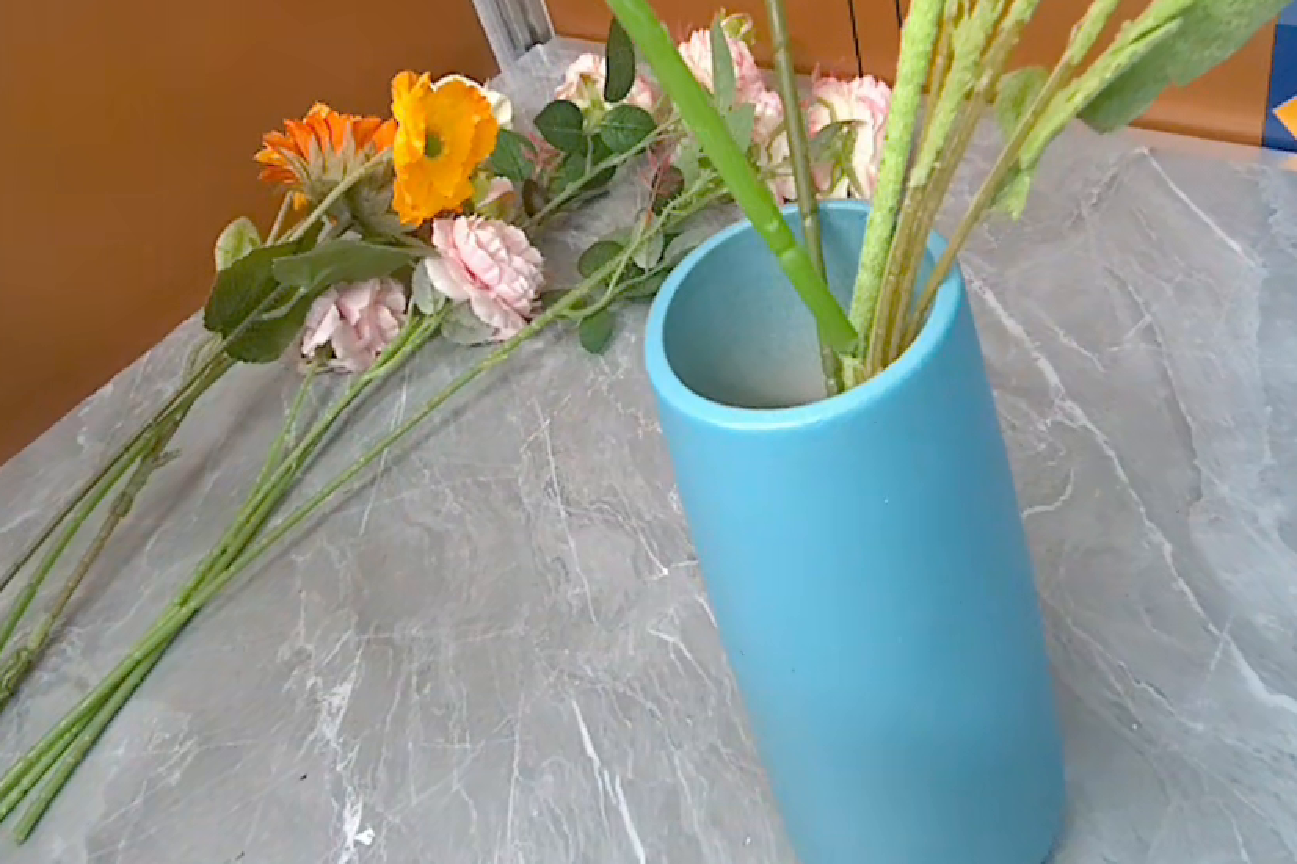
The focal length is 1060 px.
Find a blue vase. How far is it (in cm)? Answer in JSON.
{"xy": [844, 500], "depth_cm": 21.8}
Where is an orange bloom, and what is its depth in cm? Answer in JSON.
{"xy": [447, 115], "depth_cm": 50.1}
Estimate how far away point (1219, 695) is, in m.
0.38
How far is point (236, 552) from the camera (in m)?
0.54
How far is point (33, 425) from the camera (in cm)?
70.9
